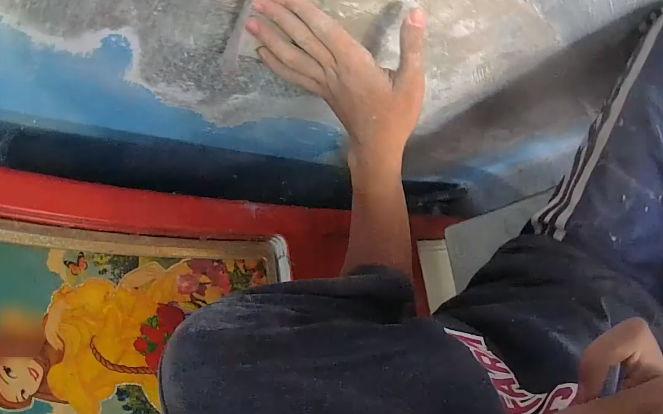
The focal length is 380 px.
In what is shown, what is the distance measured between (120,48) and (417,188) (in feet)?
2.180

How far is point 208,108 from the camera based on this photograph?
0.398 meters

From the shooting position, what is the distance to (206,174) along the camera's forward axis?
55.5 centimetres

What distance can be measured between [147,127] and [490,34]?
40.2 centimetres

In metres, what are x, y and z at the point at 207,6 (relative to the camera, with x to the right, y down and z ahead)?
(-0.101, -0.150, 0.249)

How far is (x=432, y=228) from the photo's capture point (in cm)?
76.2

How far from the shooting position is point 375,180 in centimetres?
34.1

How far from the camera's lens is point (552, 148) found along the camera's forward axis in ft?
2.505

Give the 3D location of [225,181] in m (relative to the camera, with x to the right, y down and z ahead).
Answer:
(-0.168, -0.037, 0.576)

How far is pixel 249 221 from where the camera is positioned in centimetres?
49.5

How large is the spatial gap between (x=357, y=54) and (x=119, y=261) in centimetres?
31.4

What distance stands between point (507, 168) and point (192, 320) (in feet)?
2.694

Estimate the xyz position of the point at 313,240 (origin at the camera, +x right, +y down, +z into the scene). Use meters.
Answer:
(-0.025, 0.045, 0.504)

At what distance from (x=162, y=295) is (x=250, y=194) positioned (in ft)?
0.858

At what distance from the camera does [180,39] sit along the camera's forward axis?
277 millimetres

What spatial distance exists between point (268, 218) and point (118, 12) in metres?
0.333

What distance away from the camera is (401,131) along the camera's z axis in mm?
312

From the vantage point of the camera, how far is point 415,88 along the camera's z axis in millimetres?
288
